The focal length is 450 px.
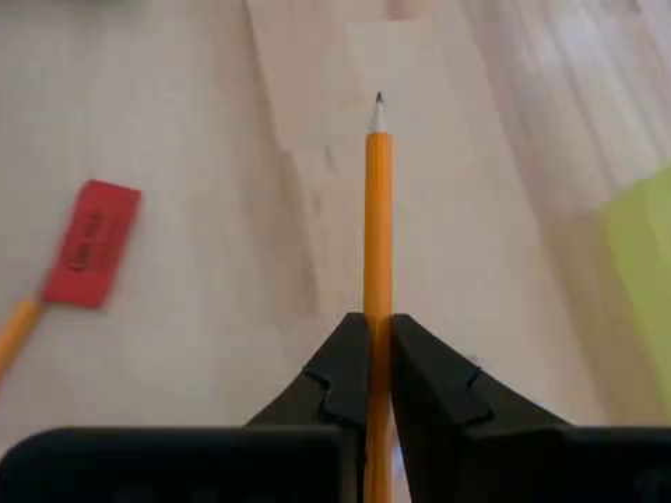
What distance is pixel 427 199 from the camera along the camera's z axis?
7.94 inches

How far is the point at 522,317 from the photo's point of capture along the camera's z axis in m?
0.194

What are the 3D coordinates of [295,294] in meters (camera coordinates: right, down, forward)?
(-0.016, 0.017, 0.179)

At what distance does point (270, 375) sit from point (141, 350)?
47 millimetres

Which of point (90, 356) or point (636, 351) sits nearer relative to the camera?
point (90, 356)

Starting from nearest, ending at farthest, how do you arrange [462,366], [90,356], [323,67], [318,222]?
[462,366] < [90,356] < [318,222] < [323,67]

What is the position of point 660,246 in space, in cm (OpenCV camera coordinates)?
(15.8, -0.2, 21.7)

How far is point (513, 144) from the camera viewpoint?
21.9 centimetres

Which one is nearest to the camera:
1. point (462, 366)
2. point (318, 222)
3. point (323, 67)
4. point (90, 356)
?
point (462, 366)

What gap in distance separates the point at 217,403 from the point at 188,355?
2.0cm

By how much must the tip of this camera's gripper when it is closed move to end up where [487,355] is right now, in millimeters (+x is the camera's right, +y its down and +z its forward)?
(51, 24, 78)

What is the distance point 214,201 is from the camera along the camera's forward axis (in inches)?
7.24

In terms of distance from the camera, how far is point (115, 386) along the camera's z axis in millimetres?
158

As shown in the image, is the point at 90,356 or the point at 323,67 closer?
the point at 90,356

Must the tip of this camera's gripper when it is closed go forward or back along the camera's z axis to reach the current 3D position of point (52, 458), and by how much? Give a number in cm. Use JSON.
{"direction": "back", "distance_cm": 7.4}

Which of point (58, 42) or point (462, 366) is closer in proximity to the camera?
point (462, 366)

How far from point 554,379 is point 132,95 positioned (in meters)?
0.214

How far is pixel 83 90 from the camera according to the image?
0.187 meters

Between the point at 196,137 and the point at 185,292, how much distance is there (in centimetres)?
6.6

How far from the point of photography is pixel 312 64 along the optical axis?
0.210 metres

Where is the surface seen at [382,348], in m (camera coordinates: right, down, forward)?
(0.010, 0.021, 0.099)

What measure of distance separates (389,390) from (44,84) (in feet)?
0.607

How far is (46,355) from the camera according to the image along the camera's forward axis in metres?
0.157

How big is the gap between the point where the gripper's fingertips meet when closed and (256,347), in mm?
76

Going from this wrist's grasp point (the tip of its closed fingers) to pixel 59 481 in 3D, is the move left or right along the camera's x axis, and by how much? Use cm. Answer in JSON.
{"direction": "left", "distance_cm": 3.4}

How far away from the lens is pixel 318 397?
6.6 cm

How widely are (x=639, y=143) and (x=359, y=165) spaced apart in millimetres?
154
